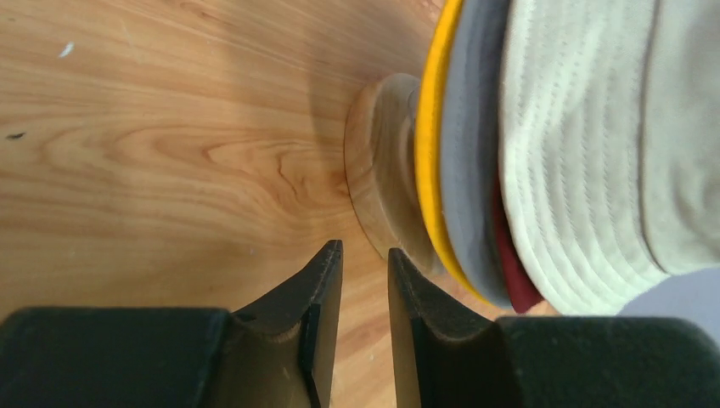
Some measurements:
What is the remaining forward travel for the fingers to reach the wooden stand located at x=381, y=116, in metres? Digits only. 0.124
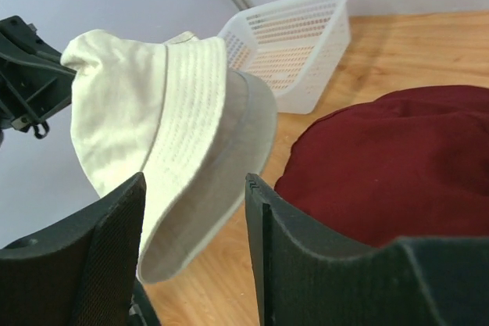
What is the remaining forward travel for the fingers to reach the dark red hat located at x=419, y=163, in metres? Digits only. 0.020
